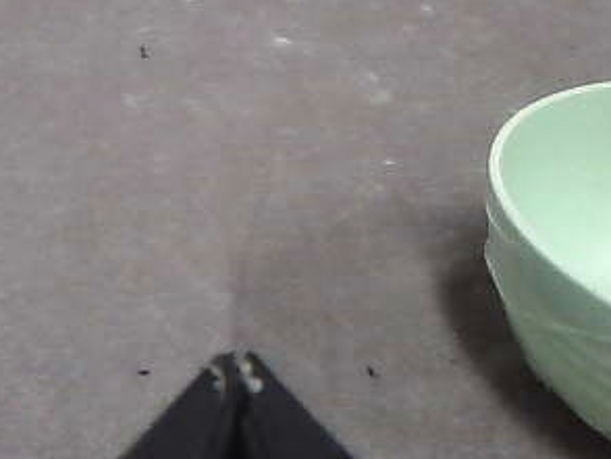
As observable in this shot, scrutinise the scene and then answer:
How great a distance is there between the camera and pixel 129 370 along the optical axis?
12.01 inches

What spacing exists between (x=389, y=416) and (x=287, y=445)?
0.659 ft

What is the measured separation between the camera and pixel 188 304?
33.5cm

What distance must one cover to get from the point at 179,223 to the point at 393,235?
85 mm

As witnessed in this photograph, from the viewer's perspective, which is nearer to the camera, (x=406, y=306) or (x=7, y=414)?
(x=7, y=414)

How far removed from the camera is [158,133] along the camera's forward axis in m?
0.43

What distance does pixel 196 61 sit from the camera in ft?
1.65

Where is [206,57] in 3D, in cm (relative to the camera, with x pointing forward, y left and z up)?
(50.6, 5.3, 9.4)

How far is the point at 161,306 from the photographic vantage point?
1.092 ft

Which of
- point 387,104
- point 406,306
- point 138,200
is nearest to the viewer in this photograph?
point 406,306

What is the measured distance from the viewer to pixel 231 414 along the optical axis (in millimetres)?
111

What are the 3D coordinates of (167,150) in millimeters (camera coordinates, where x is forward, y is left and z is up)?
(423, 63, 36)

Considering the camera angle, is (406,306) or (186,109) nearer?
(406,306)

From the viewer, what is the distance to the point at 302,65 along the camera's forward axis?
50.4 centimetres

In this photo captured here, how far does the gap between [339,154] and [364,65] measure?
0.10 metres

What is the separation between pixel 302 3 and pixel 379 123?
0.515 feet

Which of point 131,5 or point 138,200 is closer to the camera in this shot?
point 138,200

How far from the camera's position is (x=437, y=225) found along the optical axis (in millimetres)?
387

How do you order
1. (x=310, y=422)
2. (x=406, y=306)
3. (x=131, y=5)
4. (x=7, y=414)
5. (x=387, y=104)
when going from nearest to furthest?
(x=310, y=422) → (x=7, y=414) → (x=406, y=306) → (x=387, y=104) → (x=131, y=5)

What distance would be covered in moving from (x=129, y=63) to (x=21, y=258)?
0.18m

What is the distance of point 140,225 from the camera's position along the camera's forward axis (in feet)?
1.23

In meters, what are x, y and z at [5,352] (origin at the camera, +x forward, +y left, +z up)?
(0.308, 0.099, -0.041)

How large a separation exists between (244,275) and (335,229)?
4.8 cm
